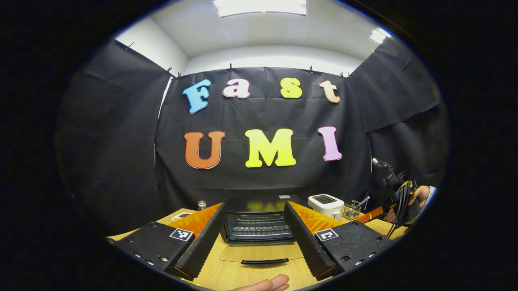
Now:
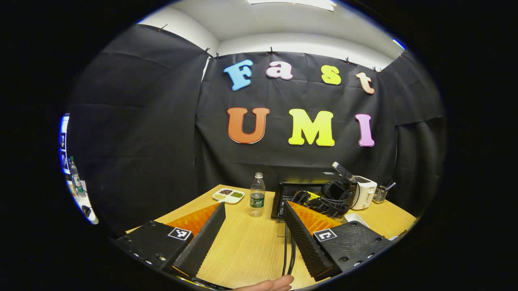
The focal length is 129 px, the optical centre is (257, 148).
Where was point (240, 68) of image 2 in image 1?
[198, 89]
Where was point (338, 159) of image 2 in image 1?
[301, 177]
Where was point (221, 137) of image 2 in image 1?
[180, 163]
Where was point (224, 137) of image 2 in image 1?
[182, 163]
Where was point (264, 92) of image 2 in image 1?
[220, 114]
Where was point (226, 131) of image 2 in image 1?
[184, 157]
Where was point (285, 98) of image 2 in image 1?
[241, 118]
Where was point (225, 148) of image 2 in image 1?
[183, 173]
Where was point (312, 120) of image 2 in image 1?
[270, 140]
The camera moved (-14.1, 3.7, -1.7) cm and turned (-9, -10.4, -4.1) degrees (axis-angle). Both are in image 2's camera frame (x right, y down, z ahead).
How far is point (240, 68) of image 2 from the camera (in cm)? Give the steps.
Match in image 1: (198, 89)
Lens distortion: too large to triangulate
Estimated depth ≈ 91.9 cm
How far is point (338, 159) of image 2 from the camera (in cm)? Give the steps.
Match in image 1: (301, 177)
Lens distortion: too large to triangulate
Estimated depth ≈ 76.2 cm
